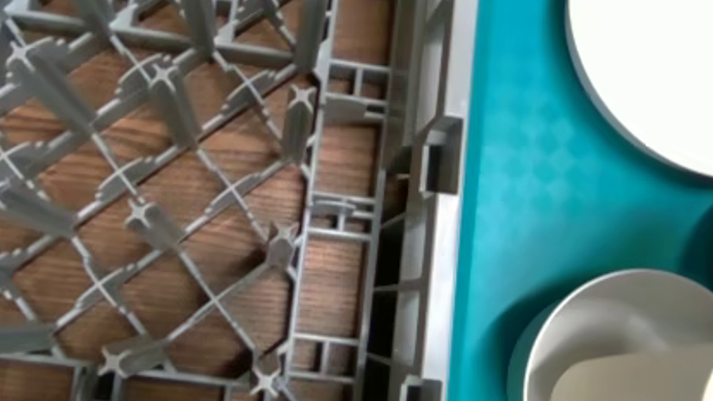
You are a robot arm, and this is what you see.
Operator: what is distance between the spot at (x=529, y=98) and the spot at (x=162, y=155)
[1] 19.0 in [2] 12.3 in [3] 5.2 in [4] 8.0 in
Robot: [4] 8.0 in
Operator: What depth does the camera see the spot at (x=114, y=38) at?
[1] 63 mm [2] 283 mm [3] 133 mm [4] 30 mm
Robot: [2] 283 mm
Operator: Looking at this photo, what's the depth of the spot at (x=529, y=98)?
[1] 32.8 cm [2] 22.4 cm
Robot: [1] 32.8 cm
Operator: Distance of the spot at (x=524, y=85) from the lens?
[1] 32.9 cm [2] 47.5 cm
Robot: [1] 32.9 cm
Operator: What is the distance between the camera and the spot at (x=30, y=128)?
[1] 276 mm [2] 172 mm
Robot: [1] 276 mm
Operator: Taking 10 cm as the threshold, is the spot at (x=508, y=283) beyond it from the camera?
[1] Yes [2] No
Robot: [1] Yes
